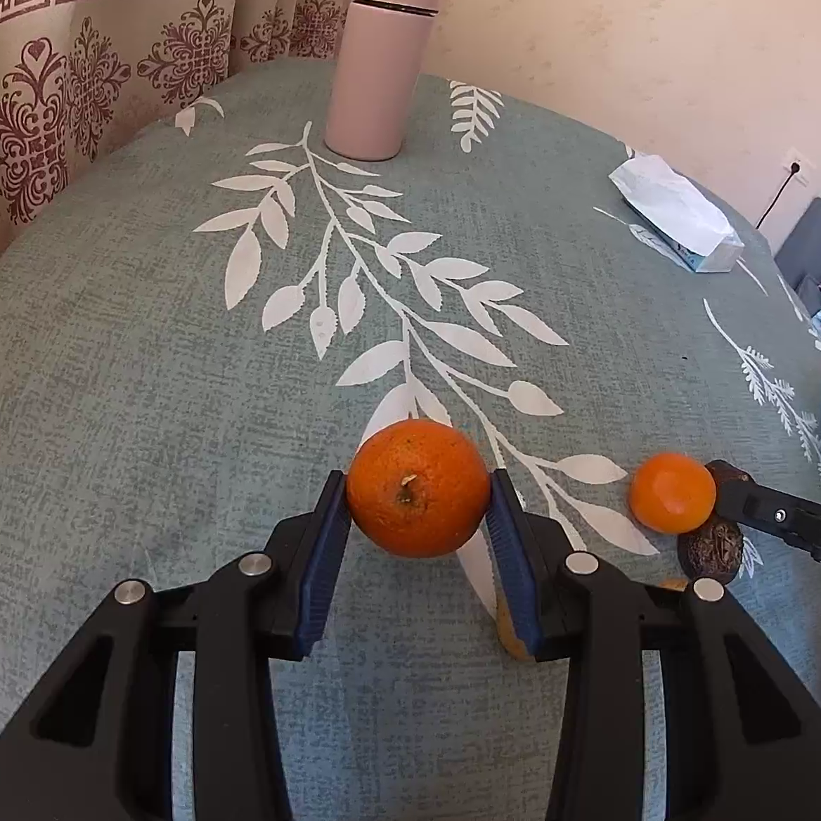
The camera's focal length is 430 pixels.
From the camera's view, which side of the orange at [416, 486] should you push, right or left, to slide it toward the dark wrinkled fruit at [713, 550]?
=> left
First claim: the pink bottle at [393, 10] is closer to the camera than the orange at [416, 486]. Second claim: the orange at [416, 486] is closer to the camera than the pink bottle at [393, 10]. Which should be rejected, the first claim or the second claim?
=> the first claim
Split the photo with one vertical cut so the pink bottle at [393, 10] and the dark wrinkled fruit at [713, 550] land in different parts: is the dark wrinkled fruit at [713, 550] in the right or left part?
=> right
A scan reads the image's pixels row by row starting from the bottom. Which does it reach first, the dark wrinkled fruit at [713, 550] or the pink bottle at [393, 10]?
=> the dark wrinkled fruit
